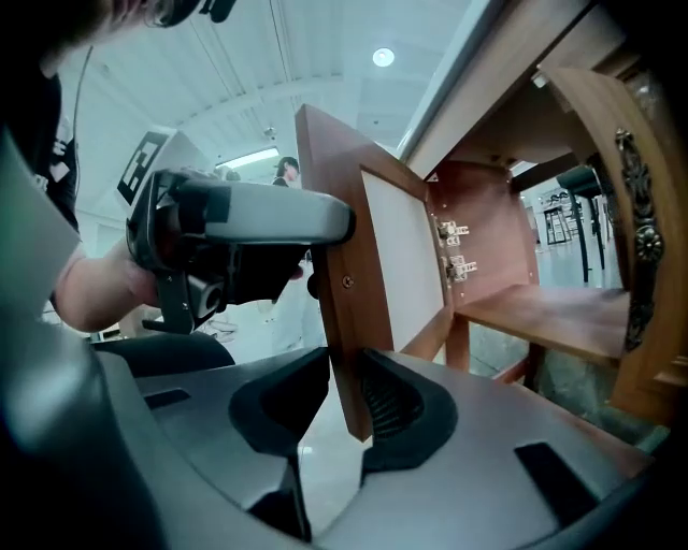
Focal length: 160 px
**Question:** Give me the difference in range between the spot at (x=421, y=131) and the spot at (x=354, y=356), the first being farther. Reply in plain English.
**Answer:** Something like 12 centimeters.

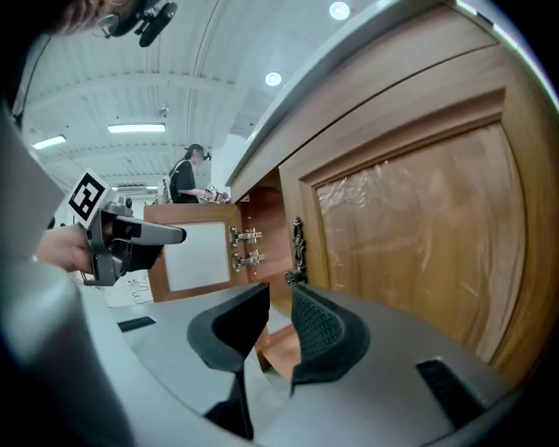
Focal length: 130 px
**Question:** Give me the difference in range between the spot at (x=296, y=102) and the spot at (x=384, y=121), the first being farther. Reply in plain English.
**Answer:** Something like 8 centimeters.

